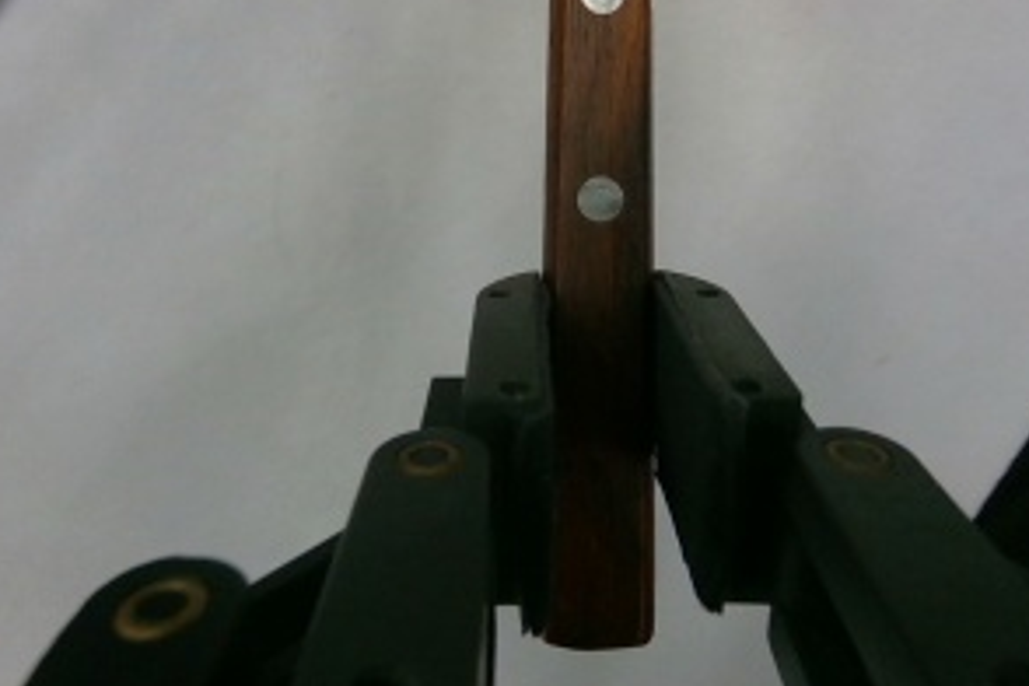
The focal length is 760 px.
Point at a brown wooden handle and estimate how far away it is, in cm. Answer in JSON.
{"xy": [600, 250], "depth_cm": 8.8}
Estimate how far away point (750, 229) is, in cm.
15.1
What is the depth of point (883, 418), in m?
0.153
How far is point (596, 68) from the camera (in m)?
0.087
